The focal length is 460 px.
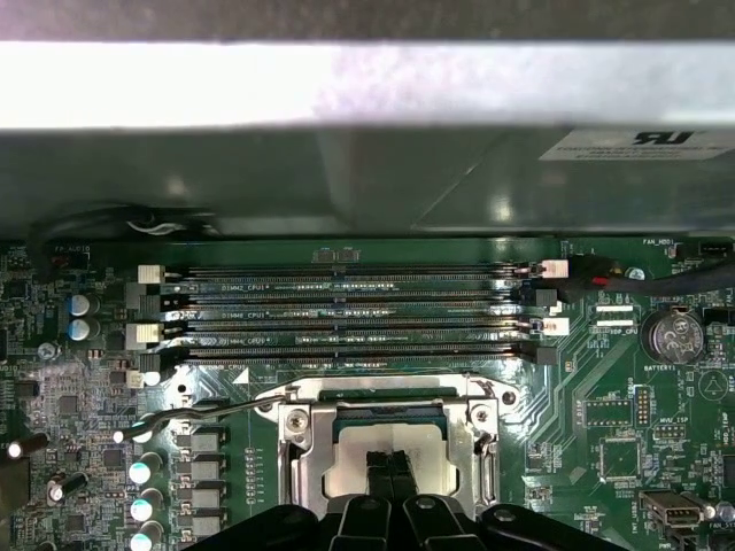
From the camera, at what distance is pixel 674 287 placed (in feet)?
0.42

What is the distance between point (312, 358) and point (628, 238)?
0.13 metres

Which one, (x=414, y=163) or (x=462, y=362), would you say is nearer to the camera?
(x=414, y=163)

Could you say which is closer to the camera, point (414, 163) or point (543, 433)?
point (414, 163)

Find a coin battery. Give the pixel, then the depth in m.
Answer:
(672, 335), 0.174 m

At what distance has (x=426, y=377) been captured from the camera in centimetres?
17.4

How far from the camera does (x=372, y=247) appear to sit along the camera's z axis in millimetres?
175

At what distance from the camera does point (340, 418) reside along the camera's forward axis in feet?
0.55

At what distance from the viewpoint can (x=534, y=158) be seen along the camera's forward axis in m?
0.08

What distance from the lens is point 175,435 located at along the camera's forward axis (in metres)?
0.17

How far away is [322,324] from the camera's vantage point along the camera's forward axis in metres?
0.17

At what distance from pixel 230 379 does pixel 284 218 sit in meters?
0.07

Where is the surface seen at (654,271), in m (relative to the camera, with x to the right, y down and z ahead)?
(0.115, -0.004, 0.180)

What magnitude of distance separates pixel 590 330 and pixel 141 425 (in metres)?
0.17

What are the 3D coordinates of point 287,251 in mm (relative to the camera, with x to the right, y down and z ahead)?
(-31, -11, 174)

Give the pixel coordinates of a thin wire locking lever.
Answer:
(210, 411)

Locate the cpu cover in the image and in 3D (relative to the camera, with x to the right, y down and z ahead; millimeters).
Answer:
(301, 459), at (-25, 66, 167)

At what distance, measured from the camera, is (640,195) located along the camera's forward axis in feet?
0.38

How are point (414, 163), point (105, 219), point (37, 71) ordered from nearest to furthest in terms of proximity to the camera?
1. point (37, 71)
2. point (414, 163)
3. point (105, 219)
